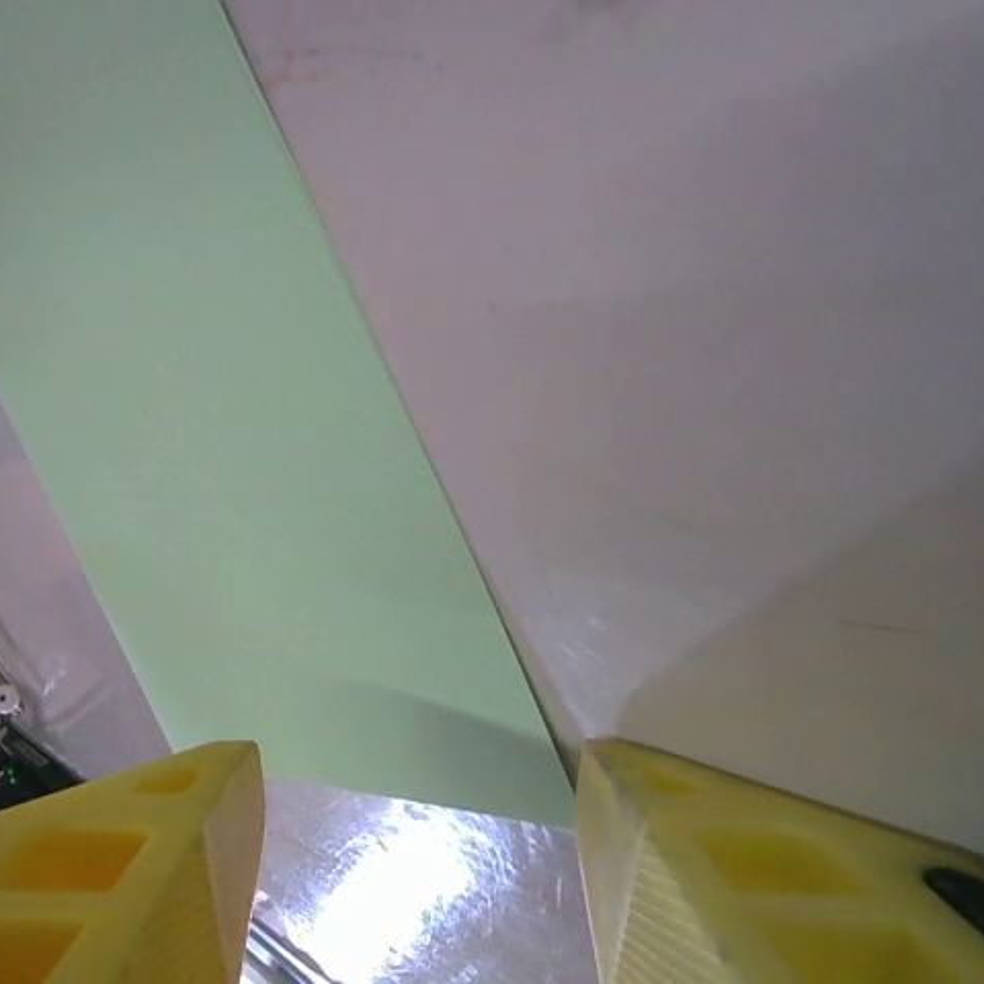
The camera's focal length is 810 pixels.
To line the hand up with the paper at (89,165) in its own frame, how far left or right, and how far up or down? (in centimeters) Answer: left 4.2, then up 6.4
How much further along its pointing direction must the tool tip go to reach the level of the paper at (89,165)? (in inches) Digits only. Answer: 1.5
